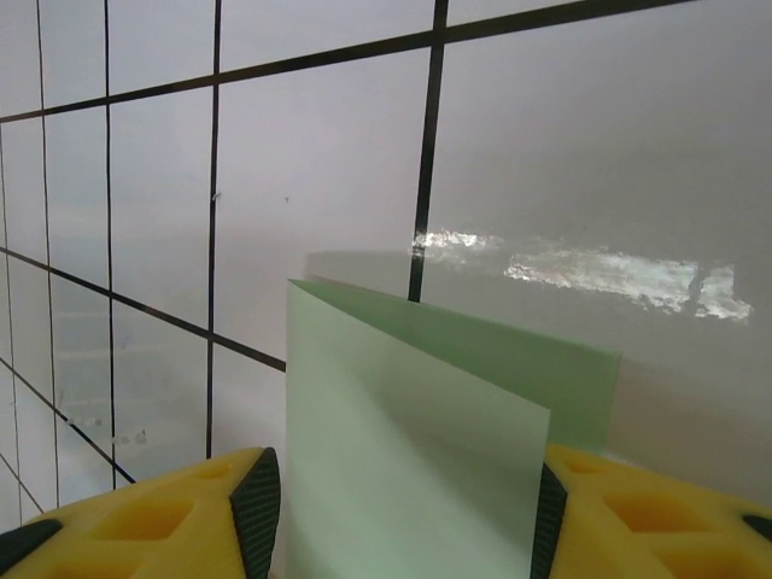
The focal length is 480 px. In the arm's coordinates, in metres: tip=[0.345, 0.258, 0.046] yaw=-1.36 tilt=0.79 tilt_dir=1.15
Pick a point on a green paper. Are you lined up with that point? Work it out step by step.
Green paper: at (416, 445)
Spot straight below the gripper: (451, 442)
Error right in the picture ≈ -0.011 m
Error up in the picture ≈ -0.004 m
Picture right, in the arm's axes = (cos(yaw), sin(yaw)) = (cos(-1.36), sin(-1.36)) = (0.209, -0.978)
Picture up, in the arm's axes = (-sin(yaw), cos(yaw)) = (0.978, 0.209)
Move = error right × picture right + error up × picture up = -0.011 × (0.209, -0.978) + (-0.004) × (0.978, 0.209) = (-0.006, 0.010) m
New position = tip + move = (0.345, 0.258) + (-0.006, 0.010) = (0.339, 0.268) m
Length of the move = √((-0.006)² + 0.010²) = 0.012 m
Lined up (within 0.02 m)? 0.012 < 0.02, so yes
